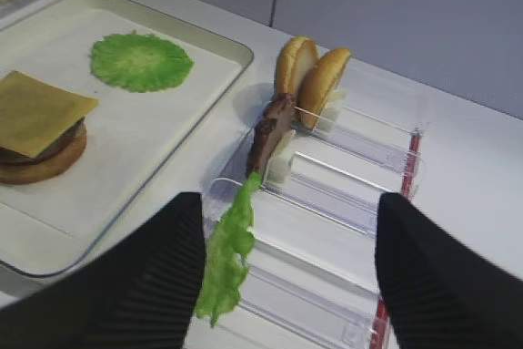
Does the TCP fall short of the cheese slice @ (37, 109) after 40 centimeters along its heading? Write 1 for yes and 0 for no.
0

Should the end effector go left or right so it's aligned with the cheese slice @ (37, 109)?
left

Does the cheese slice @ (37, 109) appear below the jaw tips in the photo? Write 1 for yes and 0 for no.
0

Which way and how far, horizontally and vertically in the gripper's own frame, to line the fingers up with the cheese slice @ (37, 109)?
left 22.2 centimeters, down 6.6 centimeters

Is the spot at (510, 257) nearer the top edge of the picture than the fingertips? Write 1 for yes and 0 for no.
0

